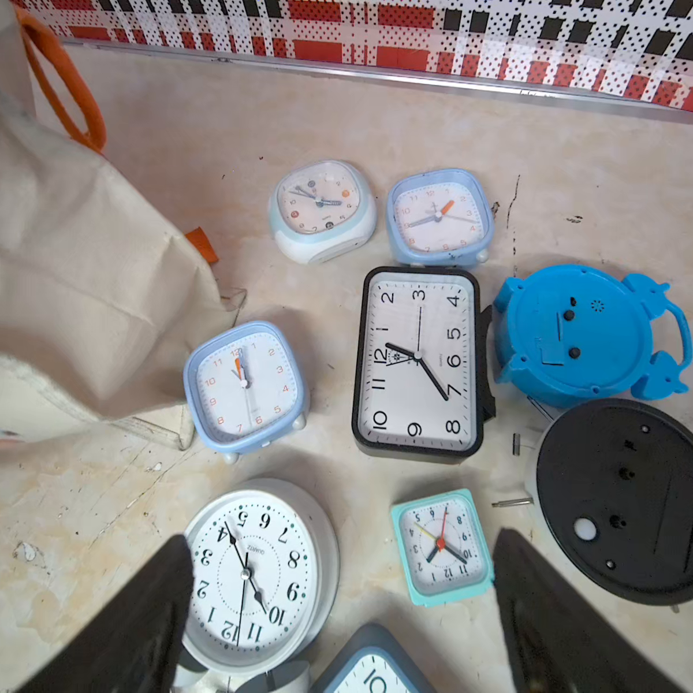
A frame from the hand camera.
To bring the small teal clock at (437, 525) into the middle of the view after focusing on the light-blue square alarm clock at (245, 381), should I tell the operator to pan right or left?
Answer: right
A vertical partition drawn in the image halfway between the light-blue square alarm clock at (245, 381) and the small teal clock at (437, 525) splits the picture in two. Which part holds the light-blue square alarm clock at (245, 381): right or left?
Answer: left
